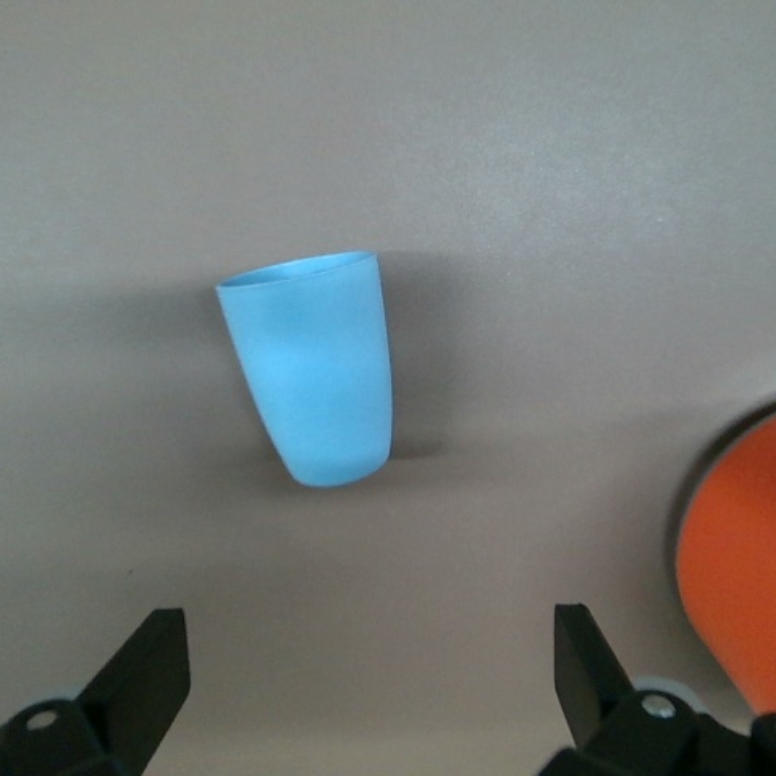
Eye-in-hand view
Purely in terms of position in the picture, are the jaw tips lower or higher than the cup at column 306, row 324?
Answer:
lower
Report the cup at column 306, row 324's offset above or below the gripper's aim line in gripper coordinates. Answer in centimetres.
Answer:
up: 7.5
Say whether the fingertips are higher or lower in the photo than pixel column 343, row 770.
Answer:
higher
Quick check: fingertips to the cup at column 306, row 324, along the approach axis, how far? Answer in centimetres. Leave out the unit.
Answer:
12.0
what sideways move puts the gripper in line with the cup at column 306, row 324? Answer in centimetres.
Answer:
left: 3.5
